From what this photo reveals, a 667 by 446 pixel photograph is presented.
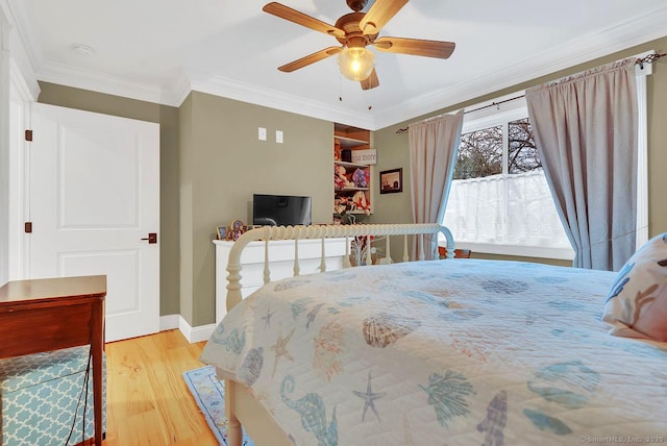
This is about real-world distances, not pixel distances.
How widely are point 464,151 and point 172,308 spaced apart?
3.39 meters

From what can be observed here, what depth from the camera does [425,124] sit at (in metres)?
3.44

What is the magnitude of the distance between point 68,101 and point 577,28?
4.02 metres

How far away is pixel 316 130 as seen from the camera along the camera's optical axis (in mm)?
3652

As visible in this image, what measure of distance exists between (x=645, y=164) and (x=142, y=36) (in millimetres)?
3557

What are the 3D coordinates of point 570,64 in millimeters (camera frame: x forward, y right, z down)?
(2473, 1828, -1225)

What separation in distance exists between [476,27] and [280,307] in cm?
229

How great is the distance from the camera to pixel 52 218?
2.60 m

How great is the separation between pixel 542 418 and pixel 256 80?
317 centimetres

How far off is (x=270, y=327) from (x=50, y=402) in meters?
1.13

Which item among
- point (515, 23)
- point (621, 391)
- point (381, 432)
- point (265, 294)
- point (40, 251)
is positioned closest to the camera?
point (621, 391)

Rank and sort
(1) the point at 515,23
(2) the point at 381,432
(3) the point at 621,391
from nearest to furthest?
(3) the point at 621,391
(2) the point at 381,432
(1) the point at 515,23

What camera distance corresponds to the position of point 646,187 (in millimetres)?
2127

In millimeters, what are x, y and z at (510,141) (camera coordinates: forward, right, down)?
(2965, 1633, -756)

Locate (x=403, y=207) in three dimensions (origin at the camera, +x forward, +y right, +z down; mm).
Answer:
(3816, 837, -180)

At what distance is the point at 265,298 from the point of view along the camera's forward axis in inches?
45.5

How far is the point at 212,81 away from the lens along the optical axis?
2902 millimetres

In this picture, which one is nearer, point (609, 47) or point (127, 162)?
point (609, 47)

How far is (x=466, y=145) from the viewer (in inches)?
131

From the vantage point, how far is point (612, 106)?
217 centimetres

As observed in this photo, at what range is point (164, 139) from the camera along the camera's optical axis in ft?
10.5

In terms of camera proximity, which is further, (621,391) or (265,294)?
(265,294)

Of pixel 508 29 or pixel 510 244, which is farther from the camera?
pixel 510 244
